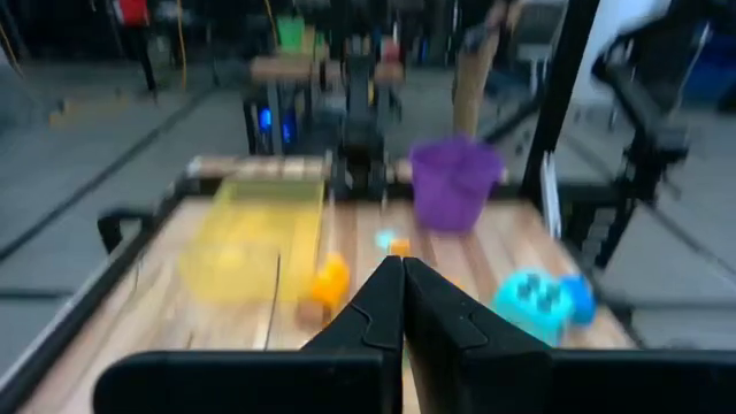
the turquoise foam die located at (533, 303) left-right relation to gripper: Right
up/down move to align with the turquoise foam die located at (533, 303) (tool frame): 198 mm down
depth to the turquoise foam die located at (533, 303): 441 mm
